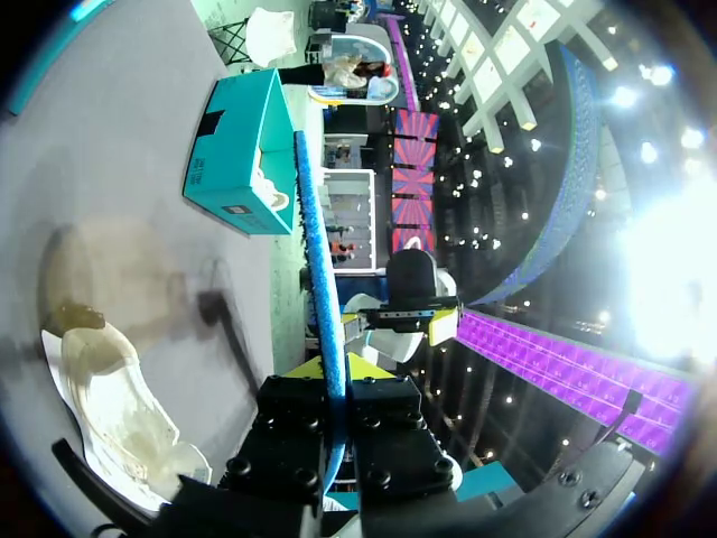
depth of the spot at pixel x=383, y=229: 6.92 m.
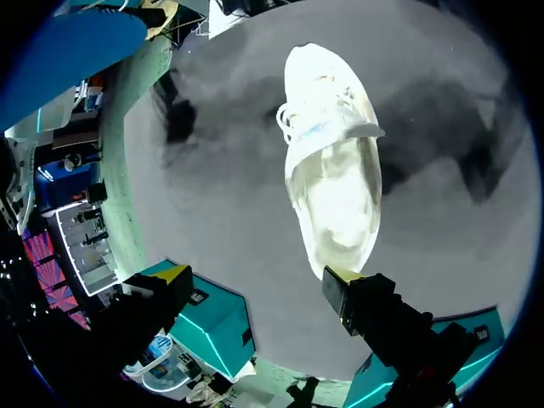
depth of the spot at pixel x=389, y=179: 0.20 m.
